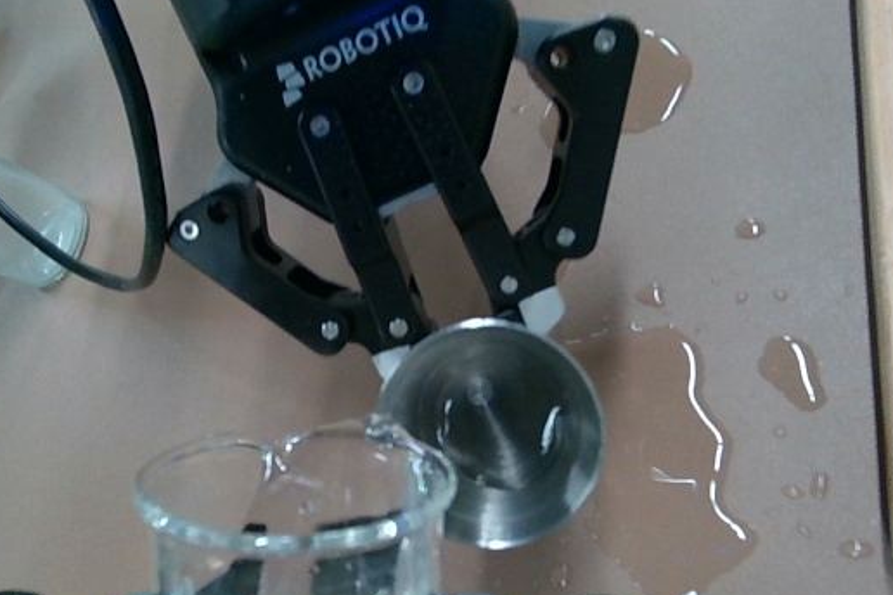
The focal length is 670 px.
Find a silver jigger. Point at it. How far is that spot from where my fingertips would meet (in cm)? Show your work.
Where the fingertips would meet: at (325, 561), depth ≈ 16.4 cm
Silver jigger: at (487, 391), depth ≈ 17.8 cm
Ahead = object depth − fingertip depth = 17.8 − 16.4 = 1.4 cm
Right of the fingertips ≈ 4.2 cm
Down from the fingertips ≈ -4.0 cm
Distance = √(ahead² + right² + down²) = √(1.4² + 4.2² + (-4.0)²) = 6.0 cm
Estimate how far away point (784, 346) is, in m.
0.229
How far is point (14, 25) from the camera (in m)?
0.640
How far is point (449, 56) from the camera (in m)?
0.164
